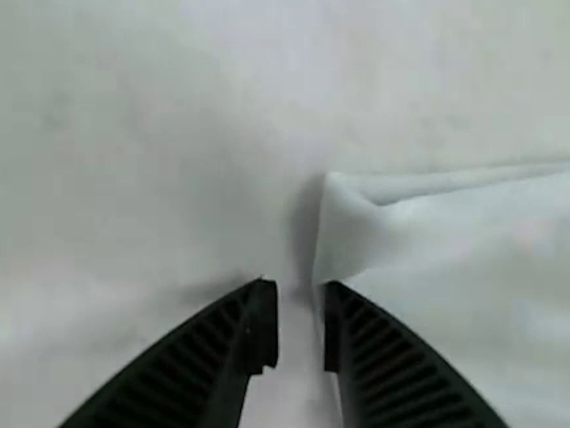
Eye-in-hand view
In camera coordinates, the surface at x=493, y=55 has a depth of 14 centimetres.
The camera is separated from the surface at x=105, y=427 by 9 centimetres.
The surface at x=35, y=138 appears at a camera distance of 13 centimetres.
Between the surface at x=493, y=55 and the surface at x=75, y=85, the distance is 10 centimetres.
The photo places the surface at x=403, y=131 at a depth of 14 centimetres.
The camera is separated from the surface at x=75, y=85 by 13 centimetres.
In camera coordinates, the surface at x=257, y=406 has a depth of 16 centimetres.
